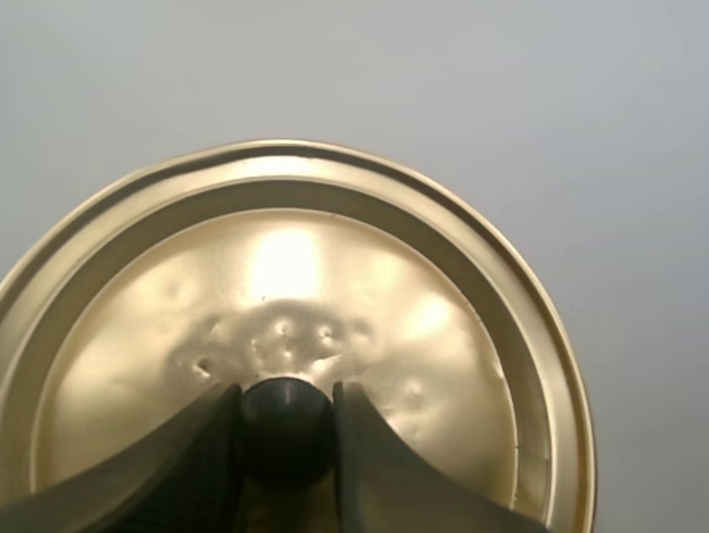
Checking: how far is the surface at (593, 332) from my camera right now?
(1) 34.7 centimetres (2) 65.5 centimetres (3) 123.6 centimetres
Answer: (1)
Please report the distance between the lens and the surface at (245, 310).
(1) 14.3 centimetres (2) 6.4 centimetres (3) 9.6 centimetres
Answer: (1)
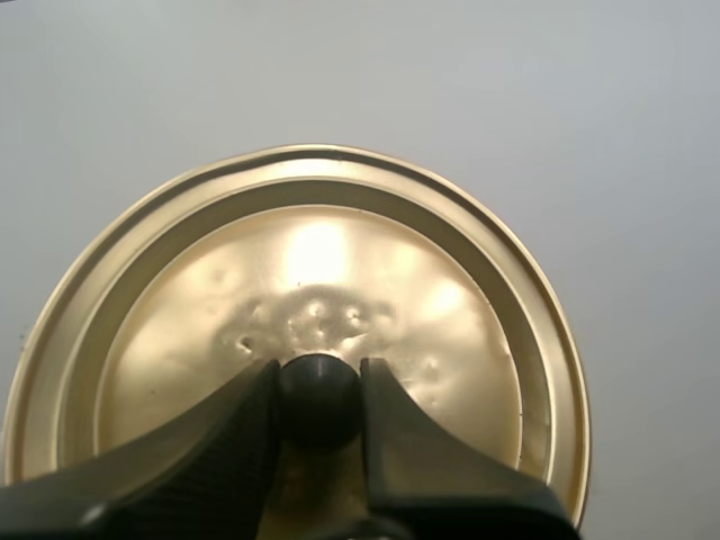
Checking: how far is the surface at (254, 83) from my camera right now?
(1) 39.1 centimetres (2) 26.6 centimetres (3) 18.0 centimetres (4) 12.3 centimetres
Answer: (2)
Please report the distance between the lens and the surface at (83, 104).
(1) 13.1 centimetres (2) 48.4 centimetres (3) 25.2 centimetres
Answer: (3)
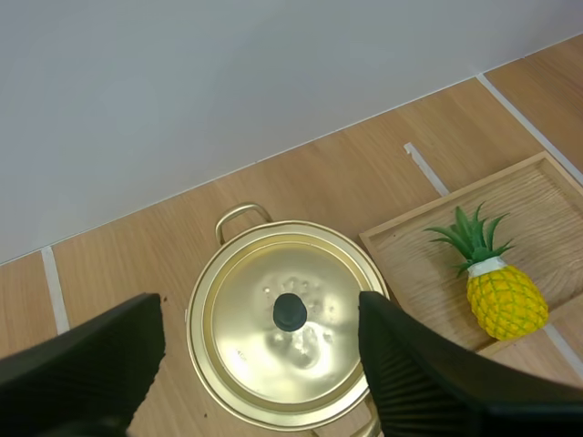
Checking: how far is the lidded pot seen at (245, 336) from my camera right now?
(1) 29.0 centimetres (2) 63.4 centimetres
Answer: (1)
Please report the distance between the lens and the surface at (201, 48).
(1) 27.2 centimetres (2) 14.8 centimetres
Answer: (1)
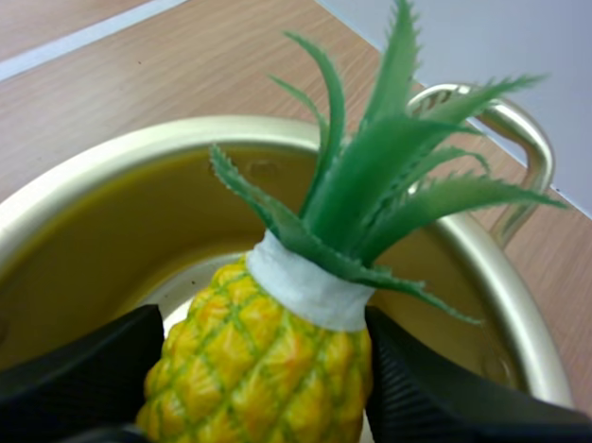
Checking: how far is the open gold pot seen at (111, 153) from my camera right now?
(1) 10.7 centimetres (2) 4.6 centimetres (3) 16.4 centimetres (4) 7.0 centimetres
Answer: (1)
Please report the distance between the lens and the surface at (77, 115).
(1) 19.2 centimetres (2) 12.6 centimetres
Answer: (1)
